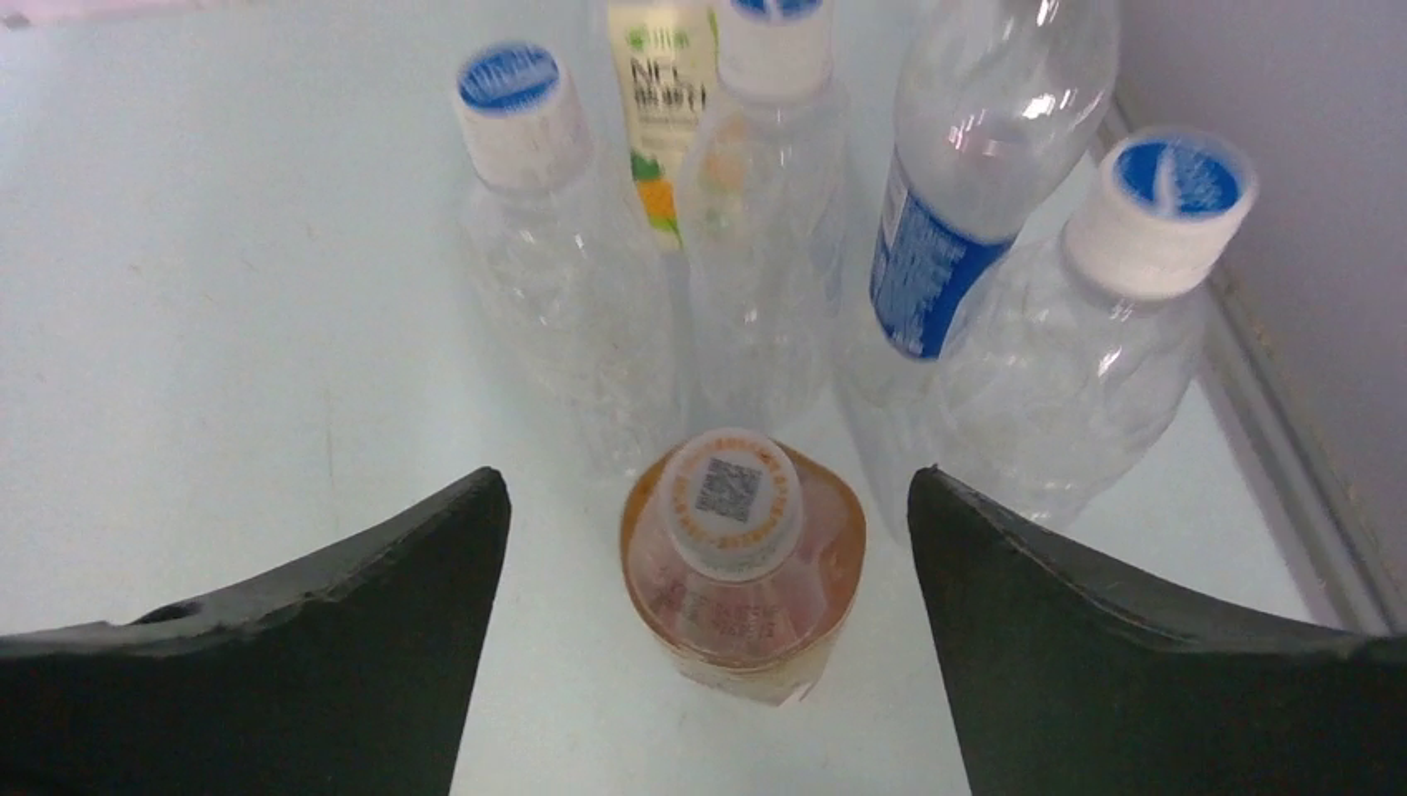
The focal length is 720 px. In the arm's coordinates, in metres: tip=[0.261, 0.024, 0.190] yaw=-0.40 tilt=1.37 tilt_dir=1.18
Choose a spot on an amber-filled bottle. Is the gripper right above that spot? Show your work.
Amber-filled bottle: at (747, 607)
Where the gripper would land: (709, 500)
Error right in the picture ≈ 0.006 m
Error up in the picture ≈ -0.020 m
Picture right, in the arm's axes = (cos(yaw), sin(yaw)) = (cos(-0.40), sin(-0.40)) = (0.921, -0.389)
Picture up, in the arm's axes = (-sin(yaw), cos(yaw)) = (0.389, 0.921)
Move = error right * picture right + error up * picture up = 0.006 * (0.921, -0.389) + (-0.020) * (0.389, 0.921) = (-0.002, -0.021) m
Target = tip + move = (0.261, 0.024) + (-0.002, -0.021) = (0.259, 0.003) m
Length of the move = sqrt((-0.002)^2 + (-0.021)^2) = 0.021 m
Lined up (within 0.02 m)? 0.021 >= 0.02, so no
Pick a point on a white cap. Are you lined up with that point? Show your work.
White cap: at (734, 501)
Where the gripper would land: (709, 500)
Error right in the picture ≈ 0.005 m
Error up in the picture ≈ -0.001 m
Picture right, in the arm's axes = (cos(yaw), sin(yaw)) = (cos(-0.40), sin(-0.40)) = (0.921, -0.389)
Picture up, in the arm's axes = (-sin(yaw), cos(yaw)) = (0.389, 0.921)
Move = error right * picture right + error up * picture up = 0.005 * (0.921, -0.389) + (-0.001) * (0.389, 0.921) = (0.004, -0.003) m
Target = tip + move = (0.261, 0.024) + (0.004, -0.003) = (0.265, 0.021) m
Length of the move = sqrt(0.004^2 + (-0.003)^2) = 0.005 m
Lined up (within 0.02 m)? 0.005 < 0.02, so yes
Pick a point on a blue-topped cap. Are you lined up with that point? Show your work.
Blue-topped cap: at (508, 83)
Where the gripper would land: (709, 500)
Error right in the picture ≈ -0.043 m
Error up in the picture ≈ 0.089 m
Picture right, in the arm's axes = (cos(yaw), sin(yaw)) = (cos(-0.40), sin(-0.40)) = (0.921, -0.389)
Picture up, in the arm's axes = (-sin(yaw), cos(yaw)) = (0.389, 0.921)
Move = error right * picture right + error up * picture up = -0.043 * (0.921, -0.389) + 0.089 * (0.389, 0.921) = (-0.005, 0.099) m
Target = tip + move = (0.261, 0.024) + (-0.005, 0.099) = (0.256, 0.123) m
Length of the move = sqrt((-0.005)^2 + 0.099^2) = 0.099 m
Lined up (within 0.02 m)? 0.099 >= 0.02, so no
